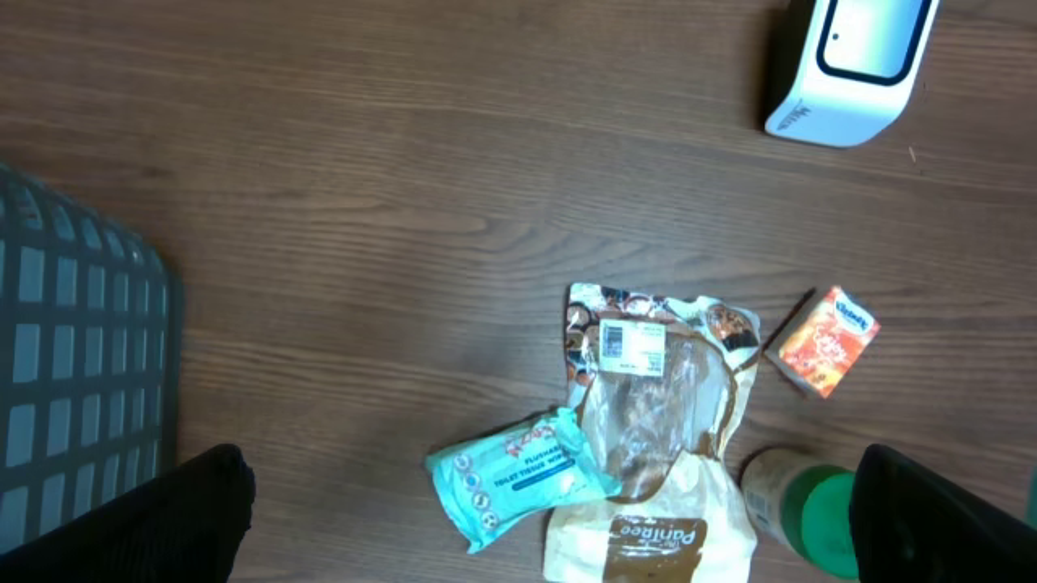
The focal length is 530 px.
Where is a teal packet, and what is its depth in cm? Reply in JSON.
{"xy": [509, 475], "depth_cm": 37.4}
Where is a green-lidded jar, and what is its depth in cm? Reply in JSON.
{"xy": [798, 488], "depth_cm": 34.6}
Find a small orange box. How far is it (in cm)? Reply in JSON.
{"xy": [819, 345], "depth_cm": 40.1}
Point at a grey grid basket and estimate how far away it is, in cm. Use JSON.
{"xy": [88, 284], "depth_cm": 28.4}
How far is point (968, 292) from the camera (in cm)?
44.5
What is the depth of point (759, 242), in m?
0.438
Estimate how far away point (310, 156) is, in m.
0.420
